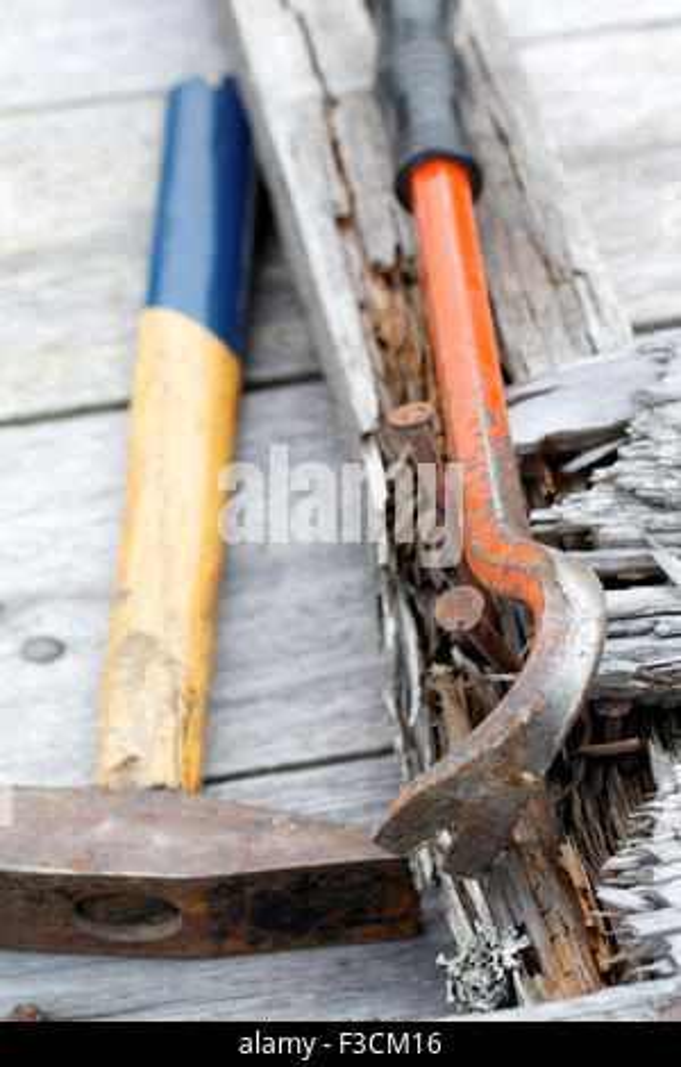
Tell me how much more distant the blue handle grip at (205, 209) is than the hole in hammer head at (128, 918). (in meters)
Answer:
0.152 m
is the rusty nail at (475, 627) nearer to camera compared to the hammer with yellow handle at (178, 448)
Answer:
Yes
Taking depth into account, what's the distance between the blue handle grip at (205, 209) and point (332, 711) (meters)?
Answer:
0.203 m
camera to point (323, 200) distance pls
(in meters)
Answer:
0.611 m
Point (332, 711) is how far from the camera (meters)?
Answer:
0.551 m
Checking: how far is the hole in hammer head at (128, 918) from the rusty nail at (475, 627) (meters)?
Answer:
0.132 m
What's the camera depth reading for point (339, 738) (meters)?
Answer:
0.545 m
